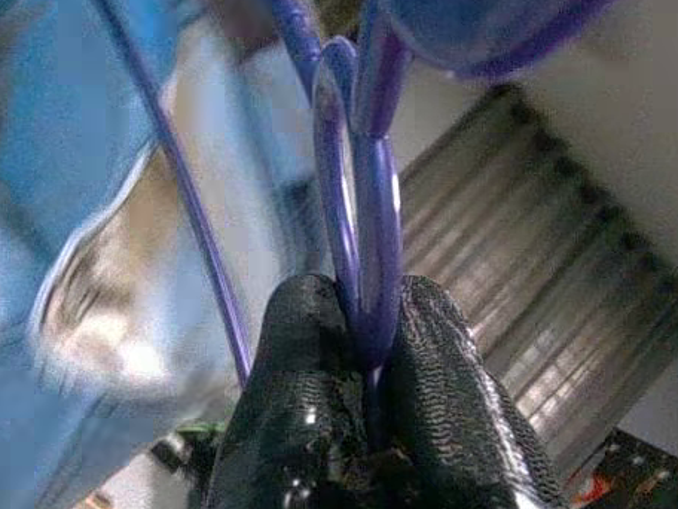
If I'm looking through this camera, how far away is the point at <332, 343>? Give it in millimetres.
72 millimeters

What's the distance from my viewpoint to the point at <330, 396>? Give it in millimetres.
65 millimeters

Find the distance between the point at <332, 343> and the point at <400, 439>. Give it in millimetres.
14 millimeters

